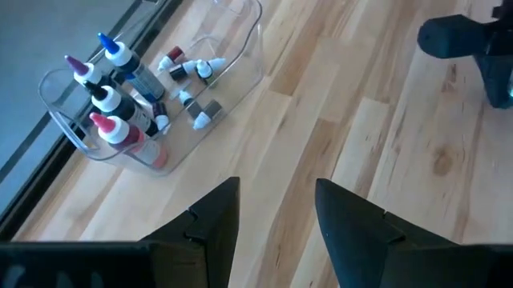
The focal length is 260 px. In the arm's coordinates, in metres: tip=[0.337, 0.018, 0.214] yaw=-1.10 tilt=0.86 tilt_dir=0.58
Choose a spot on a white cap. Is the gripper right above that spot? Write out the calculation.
White cap: at (107, 104)
Going straight down, the gripper lands at: (292, 251)
Gap right in the picture ≈ -0.197 m
Gap up in the picture ≈ 0.149 m
Picture right, in the arm's axes = (cos(yaw), sin(yaw)) = (cos(-1.10), sin(-1.10)) = (0.454, -0.891)
Picture up, in the arm's axes = (-sin(yaw), cos(yaw)) = (0.891, 0.454)
Move = gap right × picture right + gap up × picture up = -0.197 × (0.454, -0.891) + 0.149 × (0.891, 0.454) = (0.043, 0.243) m
New position = tip + move = (0.337, 0.018) + (0.043, 0.243) = (0.380, 0.261) m
Distance to move = √(0.043² + 0.243²) = 0.247 m
Lined up (within 0.02 m)? 0.247 ≥ 0.02, so no
